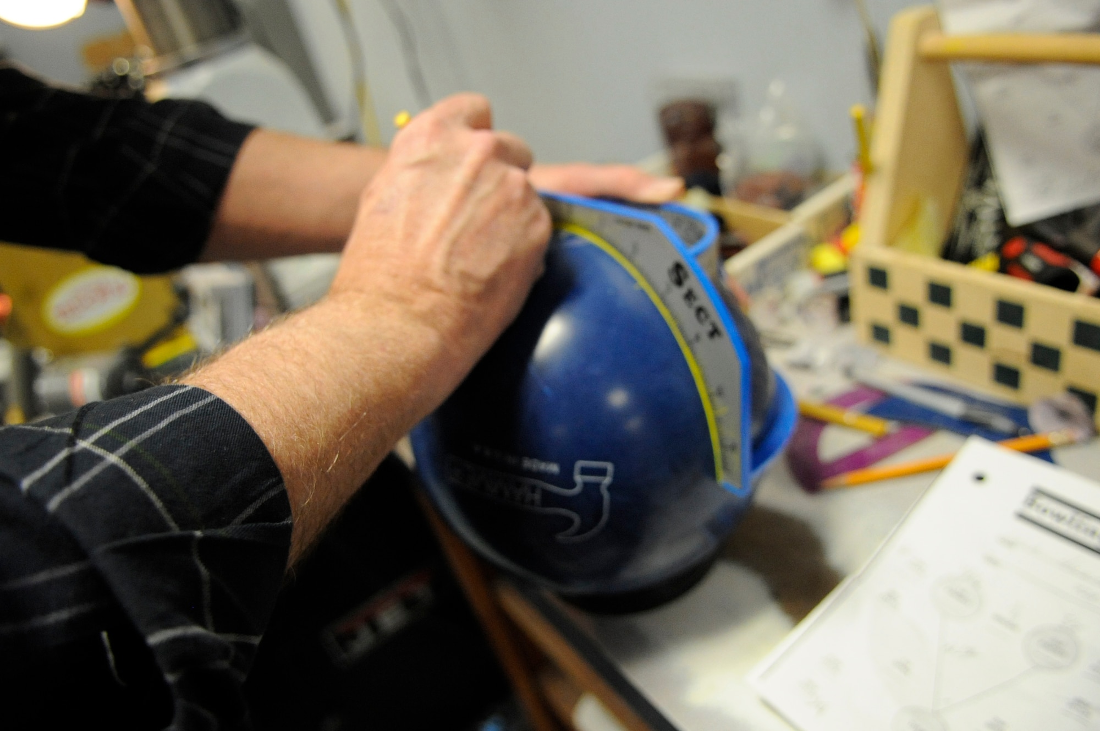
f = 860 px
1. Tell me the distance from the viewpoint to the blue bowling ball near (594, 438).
0.447 metres
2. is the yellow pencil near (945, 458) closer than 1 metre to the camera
yes
